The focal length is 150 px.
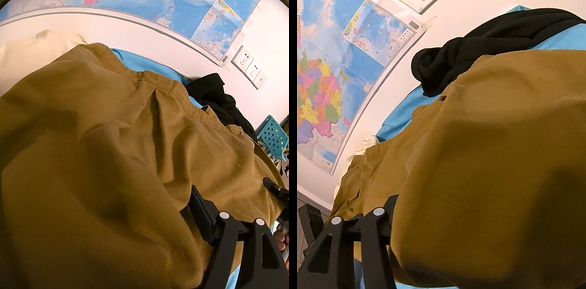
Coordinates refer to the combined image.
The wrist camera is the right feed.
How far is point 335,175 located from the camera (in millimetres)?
716

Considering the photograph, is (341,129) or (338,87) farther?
(341,129)

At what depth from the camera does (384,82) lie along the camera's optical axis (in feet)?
1.256

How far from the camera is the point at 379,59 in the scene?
33.1cm

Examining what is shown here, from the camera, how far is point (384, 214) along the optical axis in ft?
0.243

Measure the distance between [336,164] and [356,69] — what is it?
1.733 ft

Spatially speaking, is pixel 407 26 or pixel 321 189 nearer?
pixel 407 26

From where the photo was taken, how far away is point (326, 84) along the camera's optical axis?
358 millimetres

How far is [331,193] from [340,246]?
1.244 m

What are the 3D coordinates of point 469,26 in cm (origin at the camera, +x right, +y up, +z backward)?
(6.2, 28.1, -27.3)

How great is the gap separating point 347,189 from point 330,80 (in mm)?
340

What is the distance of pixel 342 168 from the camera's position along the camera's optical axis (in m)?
0.665

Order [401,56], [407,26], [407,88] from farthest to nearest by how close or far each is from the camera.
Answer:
[407,88] > [401,56] > [407,26]

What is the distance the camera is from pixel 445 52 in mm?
237

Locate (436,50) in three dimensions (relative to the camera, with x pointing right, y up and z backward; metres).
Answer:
(-0.011, 0.194, -0.265)

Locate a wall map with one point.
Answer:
[318,78]

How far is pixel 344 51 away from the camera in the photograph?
0.296 metres

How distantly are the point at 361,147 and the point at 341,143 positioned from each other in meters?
0.175
